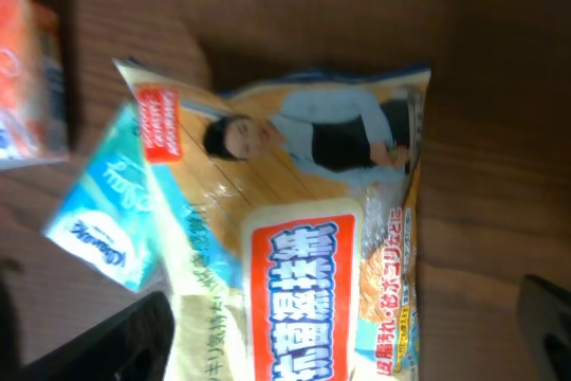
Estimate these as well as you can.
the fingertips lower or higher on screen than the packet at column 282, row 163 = lower
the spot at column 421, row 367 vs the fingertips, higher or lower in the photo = lower
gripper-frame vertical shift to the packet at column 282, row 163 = 1 inch up
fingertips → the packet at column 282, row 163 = 2 inches
